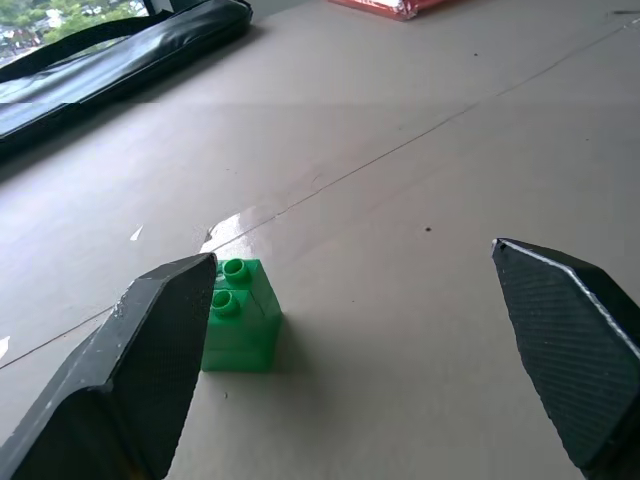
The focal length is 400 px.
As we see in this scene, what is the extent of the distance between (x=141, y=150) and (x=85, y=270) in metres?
0.149

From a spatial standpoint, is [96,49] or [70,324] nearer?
[70,324]

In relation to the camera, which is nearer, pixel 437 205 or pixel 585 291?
pixel 585 291

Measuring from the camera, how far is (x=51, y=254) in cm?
26.7

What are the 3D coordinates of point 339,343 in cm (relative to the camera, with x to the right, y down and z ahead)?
(0.9, 4.6, 17.6)

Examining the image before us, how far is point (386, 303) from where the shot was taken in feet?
0.617

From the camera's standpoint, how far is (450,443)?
0.136 metres

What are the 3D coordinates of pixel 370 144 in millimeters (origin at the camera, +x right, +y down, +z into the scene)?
(38, -73, 295)

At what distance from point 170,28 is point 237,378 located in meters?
0.481

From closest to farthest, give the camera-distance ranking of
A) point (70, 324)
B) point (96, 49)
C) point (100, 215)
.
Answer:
point (70, 324)
point (100, 215)
point (96, 49)

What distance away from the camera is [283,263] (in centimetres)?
22.2

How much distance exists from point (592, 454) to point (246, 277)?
4.55 inches

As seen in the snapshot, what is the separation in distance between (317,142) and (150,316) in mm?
265

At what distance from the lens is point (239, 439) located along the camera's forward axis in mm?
153

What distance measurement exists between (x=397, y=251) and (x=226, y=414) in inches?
4.55

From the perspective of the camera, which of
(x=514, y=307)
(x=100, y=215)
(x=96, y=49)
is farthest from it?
(x=96, y=49)

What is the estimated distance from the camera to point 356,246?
8.72 inches

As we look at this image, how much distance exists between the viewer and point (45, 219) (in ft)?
0.981

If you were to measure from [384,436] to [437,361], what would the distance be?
3.7cm

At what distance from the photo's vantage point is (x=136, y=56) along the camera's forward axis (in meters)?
0.457

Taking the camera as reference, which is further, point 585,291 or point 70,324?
point 70,324

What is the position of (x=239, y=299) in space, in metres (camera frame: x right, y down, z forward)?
(-0.030, 0.022, 0.146)

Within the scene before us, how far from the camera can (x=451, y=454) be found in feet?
0.438
